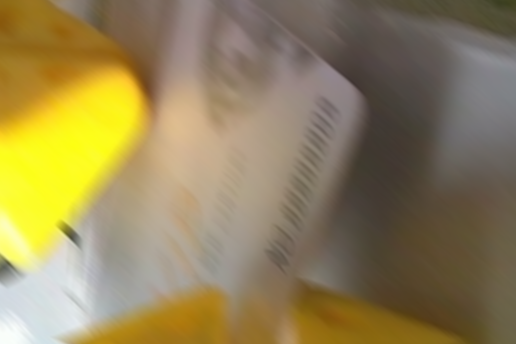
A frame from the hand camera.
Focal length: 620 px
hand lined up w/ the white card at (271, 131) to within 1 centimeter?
No.

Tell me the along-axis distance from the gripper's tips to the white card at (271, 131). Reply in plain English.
Around 1.2 centimeters to go.

